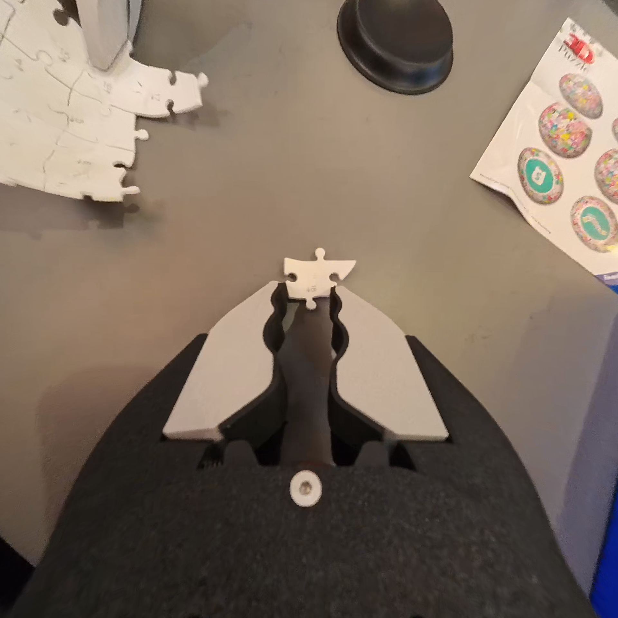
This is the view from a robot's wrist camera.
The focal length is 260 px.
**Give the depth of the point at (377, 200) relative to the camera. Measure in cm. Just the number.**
16.9

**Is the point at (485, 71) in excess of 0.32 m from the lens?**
no

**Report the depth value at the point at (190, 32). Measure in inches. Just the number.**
6.4

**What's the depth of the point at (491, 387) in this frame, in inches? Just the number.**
6.3

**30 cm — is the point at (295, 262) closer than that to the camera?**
yes

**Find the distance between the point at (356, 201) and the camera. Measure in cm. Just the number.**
16.6

